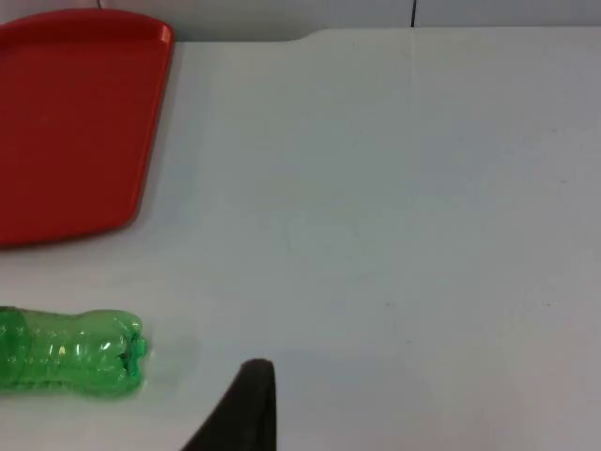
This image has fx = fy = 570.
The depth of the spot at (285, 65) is 68 centimetres.
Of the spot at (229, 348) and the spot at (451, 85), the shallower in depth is the spot at (229, 348).
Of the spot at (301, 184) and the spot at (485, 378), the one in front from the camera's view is the spot at (485, 378).
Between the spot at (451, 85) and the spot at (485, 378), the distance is 36 centimetres.
